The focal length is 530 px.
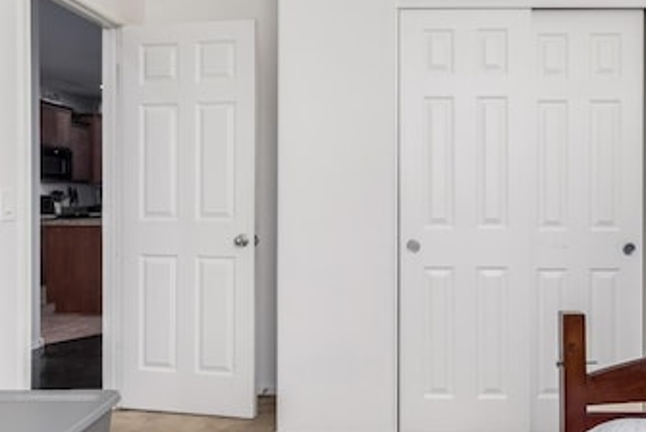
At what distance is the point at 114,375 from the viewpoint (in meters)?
3.09

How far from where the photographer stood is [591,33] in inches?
88.2

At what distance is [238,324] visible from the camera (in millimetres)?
2865

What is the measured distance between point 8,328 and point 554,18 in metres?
2.59

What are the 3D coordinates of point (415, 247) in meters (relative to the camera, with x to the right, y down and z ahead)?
(0.44, 0.15, 2.42)

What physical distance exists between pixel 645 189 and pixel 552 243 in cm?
50

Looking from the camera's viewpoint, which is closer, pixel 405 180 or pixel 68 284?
pixel 405 180

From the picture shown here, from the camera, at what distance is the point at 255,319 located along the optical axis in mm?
2986

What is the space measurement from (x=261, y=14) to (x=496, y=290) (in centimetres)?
201

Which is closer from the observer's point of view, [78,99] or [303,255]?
[303,255]

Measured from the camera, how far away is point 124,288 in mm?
3075

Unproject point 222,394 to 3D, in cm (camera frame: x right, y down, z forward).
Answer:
(-48, 91, 289)

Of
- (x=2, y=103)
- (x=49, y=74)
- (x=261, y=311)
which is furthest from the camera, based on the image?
(x=49, y=74)

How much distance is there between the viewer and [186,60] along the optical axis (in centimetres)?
292

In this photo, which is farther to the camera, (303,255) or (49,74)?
(49,74)

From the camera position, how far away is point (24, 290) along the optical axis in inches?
91.3

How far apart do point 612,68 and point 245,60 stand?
5.94 ft

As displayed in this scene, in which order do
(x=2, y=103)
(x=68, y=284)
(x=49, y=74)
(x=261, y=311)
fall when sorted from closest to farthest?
(x=2, y=103), (x=261, y=311), (x=68, y=284), (x=49, y=74)

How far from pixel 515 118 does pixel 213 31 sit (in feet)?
5.32

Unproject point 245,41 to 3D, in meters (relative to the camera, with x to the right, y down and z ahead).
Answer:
(-0.37, -0.90, 2.79)

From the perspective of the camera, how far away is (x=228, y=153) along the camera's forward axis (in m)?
2.86

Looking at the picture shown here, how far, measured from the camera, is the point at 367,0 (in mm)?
2350

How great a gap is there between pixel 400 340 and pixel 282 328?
0.54 m
